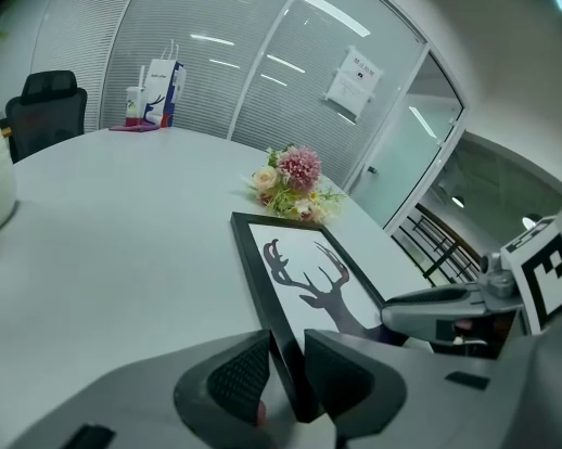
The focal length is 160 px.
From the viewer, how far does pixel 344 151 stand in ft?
4.304

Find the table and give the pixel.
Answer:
(103, 272)

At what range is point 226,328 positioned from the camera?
0.312 feet

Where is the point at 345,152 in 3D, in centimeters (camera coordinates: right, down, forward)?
(54.6, -63.3, 131.9)

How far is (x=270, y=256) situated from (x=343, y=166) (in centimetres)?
146.7

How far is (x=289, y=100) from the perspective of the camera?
1.048m

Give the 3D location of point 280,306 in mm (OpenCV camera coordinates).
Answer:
(-1, 64, 118)

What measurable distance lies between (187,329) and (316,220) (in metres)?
0.242

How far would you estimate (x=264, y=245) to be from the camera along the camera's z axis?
0.165 m

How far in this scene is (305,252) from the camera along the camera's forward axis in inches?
7.21

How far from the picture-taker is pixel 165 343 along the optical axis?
0.071 metres

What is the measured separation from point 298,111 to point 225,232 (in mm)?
1264

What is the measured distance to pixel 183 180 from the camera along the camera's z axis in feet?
0.812

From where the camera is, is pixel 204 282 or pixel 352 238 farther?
pixel 352 238

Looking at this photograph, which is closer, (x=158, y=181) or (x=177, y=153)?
(x=158, y=181)

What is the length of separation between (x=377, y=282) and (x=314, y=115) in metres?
1.296

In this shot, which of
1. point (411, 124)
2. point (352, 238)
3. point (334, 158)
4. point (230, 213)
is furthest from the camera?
point (411, 124)

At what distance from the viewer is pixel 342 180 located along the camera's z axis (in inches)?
57.98
